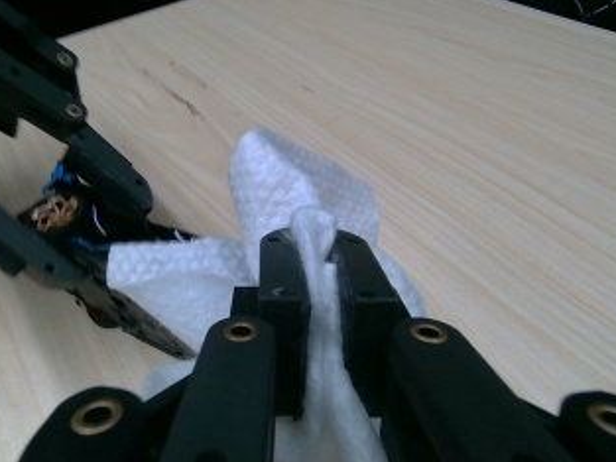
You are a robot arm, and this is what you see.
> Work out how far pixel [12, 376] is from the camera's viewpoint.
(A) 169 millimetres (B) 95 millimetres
A
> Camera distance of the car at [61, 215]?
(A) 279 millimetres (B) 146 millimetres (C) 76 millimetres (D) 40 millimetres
B
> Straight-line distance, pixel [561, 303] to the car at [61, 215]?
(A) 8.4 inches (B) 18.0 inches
A
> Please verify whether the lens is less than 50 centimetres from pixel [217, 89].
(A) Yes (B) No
A
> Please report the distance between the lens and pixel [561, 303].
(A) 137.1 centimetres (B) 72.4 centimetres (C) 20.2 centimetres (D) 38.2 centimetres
C
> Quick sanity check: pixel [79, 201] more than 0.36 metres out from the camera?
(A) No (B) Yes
A
